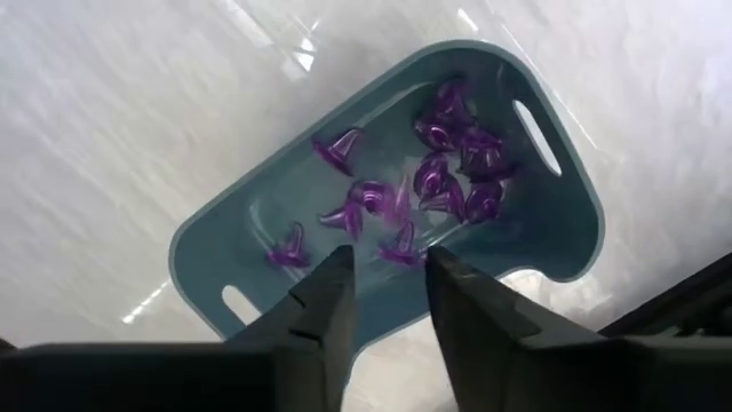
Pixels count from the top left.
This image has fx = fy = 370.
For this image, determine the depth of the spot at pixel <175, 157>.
Approximately 19.6 centimeters
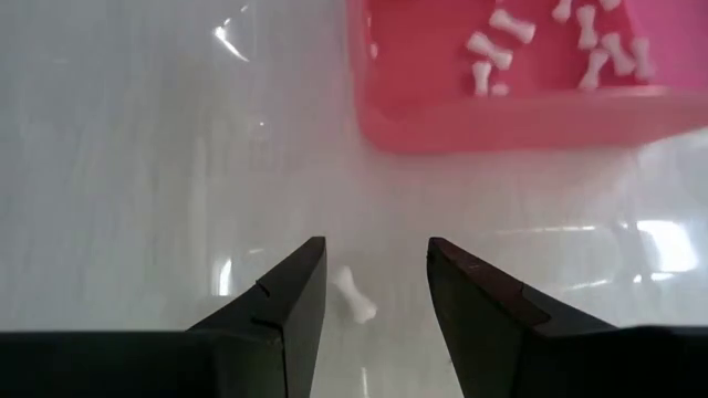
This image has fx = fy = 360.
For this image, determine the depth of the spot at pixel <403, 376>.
Approximately 15.0 centimeters
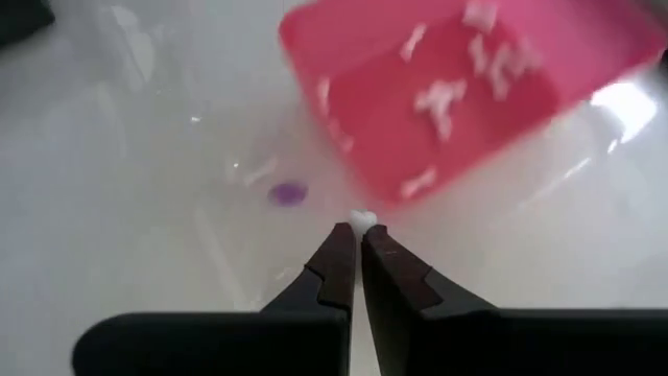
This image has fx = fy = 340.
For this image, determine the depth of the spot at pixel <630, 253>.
Approximately 21.7 centimeters
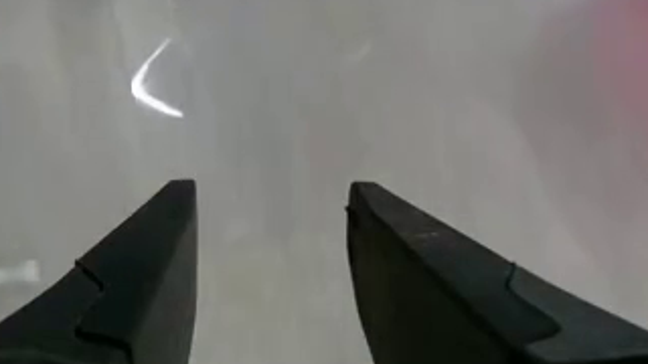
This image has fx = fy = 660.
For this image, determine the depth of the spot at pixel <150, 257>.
Approximately 7.7 centimeters
